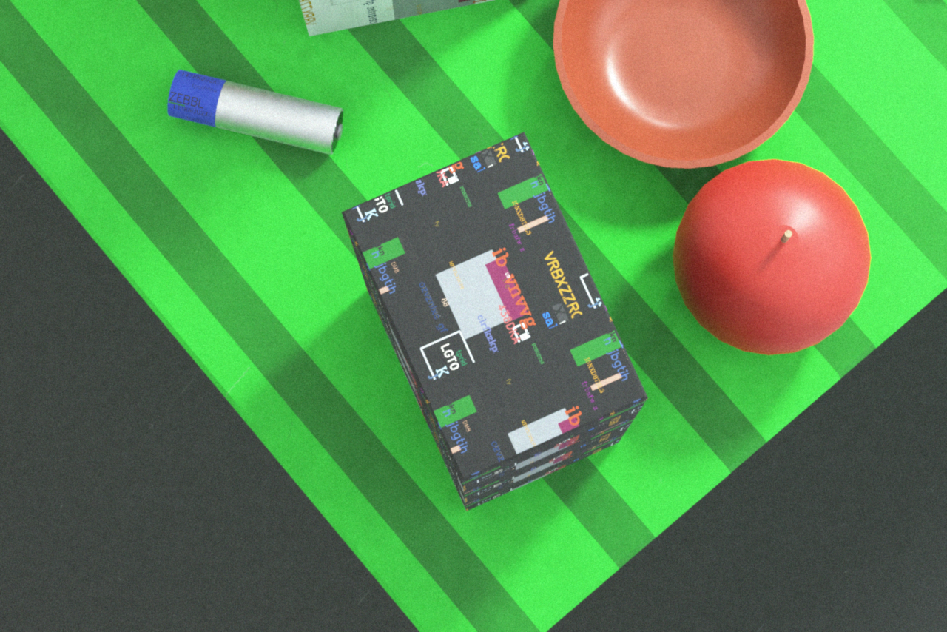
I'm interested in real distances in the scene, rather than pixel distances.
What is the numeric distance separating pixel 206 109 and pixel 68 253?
663mm

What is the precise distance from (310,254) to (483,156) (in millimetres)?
159

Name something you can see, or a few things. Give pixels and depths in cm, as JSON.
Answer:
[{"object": "bowl", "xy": [683, 73], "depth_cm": 79.6}]

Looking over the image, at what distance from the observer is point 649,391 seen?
781mm

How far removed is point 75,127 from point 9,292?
25.24 inches

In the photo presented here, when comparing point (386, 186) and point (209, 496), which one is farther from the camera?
point (209, 496)

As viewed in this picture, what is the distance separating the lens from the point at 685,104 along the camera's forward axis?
79.4cm

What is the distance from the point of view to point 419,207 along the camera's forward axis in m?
0.65

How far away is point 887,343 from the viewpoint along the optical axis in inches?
55.38

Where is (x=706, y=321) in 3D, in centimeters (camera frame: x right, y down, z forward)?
(8.5, 0.2, 74.5)

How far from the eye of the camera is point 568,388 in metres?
0.64

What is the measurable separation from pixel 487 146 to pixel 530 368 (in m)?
0.18

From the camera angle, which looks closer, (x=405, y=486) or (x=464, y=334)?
(x=464, y=334)

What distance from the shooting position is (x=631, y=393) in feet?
2.09

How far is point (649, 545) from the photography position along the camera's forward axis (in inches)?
54.56

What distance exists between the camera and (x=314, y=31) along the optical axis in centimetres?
79.8

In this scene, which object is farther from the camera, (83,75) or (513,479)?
(83,75)

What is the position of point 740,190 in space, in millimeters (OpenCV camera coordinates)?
(95, -45, 733)
